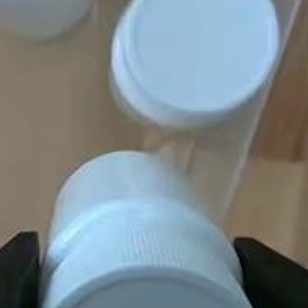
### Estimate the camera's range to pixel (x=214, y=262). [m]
0.087m

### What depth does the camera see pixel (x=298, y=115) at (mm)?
208mm

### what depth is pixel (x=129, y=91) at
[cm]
13.7cm

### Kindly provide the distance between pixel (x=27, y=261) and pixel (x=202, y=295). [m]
0.030m

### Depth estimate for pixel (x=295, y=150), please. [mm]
208mm

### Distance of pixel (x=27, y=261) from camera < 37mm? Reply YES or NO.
NO

